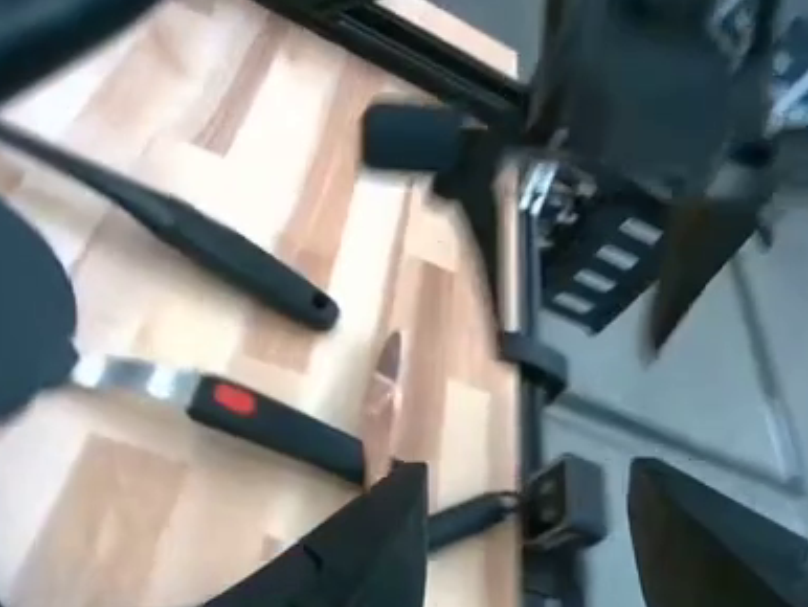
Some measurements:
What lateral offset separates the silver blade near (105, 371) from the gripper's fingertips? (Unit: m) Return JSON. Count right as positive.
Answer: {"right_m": -0.192}
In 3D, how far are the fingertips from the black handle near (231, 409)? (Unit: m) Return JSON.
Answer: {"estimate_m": 0.250}
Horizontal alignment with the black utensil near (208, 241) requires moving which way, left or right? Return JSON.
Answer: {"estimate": "left"}
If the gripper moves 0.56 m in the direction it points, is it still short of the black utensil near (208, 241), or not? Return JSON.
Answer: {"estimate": false}
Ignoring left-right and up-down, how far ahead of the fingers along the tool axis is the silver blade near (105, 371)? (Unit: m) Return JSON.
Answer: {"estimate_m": 0.214}
